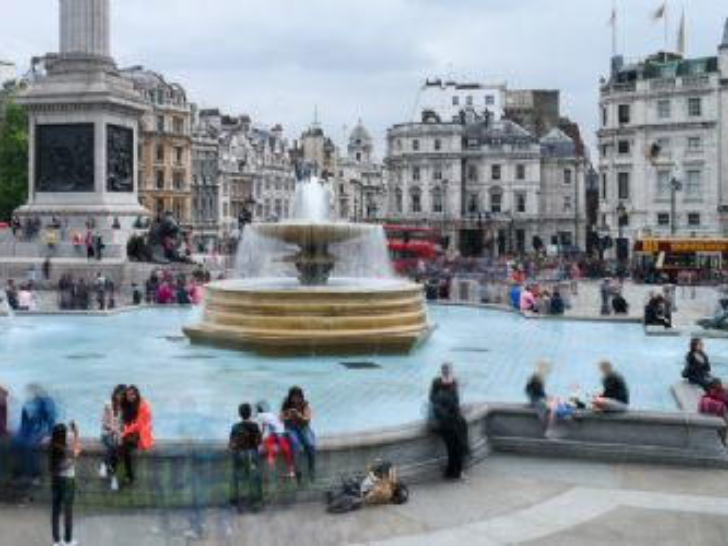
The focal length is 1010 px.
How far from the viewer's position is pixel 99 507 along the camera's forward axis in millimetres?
9656

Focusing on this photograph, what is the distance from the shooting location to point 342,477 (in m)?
10.3

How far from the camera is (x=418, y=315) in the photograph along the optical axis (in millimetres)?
21161

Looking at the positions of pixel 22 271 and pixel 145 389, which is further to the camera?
pixel 22 271

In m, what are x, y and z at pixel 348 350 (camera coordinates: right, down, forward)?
(-0.30, 1.46, 19.09)

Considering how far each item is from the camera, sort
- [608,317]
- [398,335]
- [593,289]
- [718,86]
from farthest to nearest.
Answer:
[718,86] → [593,289] → [608,317] → [398,335]

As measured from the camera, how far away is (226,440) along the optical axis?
33.2 feet

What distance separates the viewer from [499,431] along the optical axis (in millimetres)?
12588

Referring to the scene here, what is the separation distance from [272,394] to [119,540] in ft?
18.5

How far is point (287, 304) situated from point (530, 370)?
15.2 feet

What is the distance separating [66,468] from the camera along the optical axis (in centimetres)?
865

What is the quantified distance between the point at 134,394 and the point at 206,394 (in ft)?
15.2

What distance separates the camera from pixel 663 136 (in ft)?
215

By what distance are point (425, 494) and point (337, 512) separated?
1125 millimetres

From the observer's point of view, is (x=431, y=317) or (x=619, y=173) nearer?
(x=431, y=317)

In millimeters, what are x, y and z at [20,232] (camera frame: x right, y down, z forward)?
(-14222, -1682, 40733)

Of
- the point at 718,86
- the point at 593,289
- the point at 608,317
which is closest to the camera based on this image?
the point at 608,317

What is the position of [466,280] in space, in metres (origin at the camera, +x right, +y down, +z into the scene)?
(4.05, 0.31, 41.05)

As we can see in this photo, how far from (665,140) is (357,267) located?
96.8 feet

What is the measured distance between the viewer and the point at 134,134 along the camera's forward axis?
44.5 m

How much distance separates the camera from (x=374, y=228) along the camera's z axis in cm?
2347

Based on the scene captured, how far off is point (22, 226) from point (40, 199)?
1.43 meters
